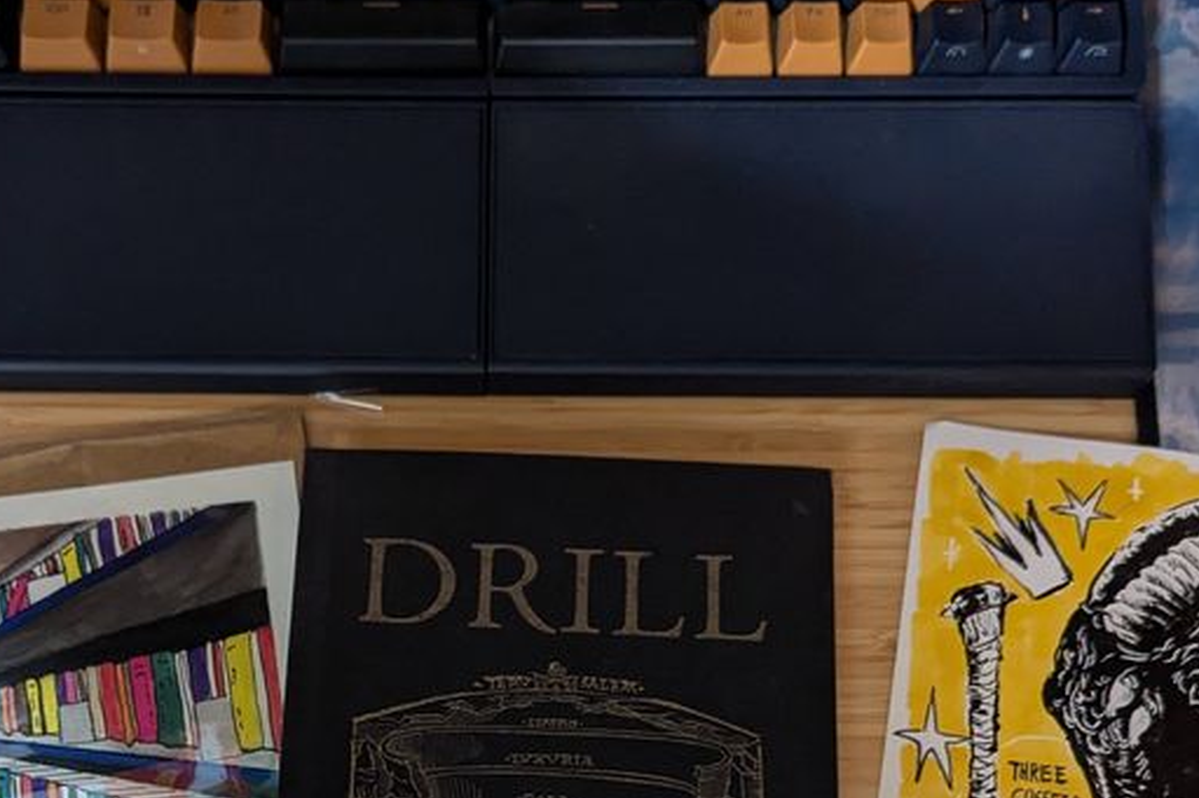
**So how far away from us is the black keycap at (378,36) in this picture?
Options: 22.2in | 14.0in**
22.2in

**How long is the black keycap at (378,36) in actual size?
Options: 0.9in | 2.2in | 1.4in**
2.2in

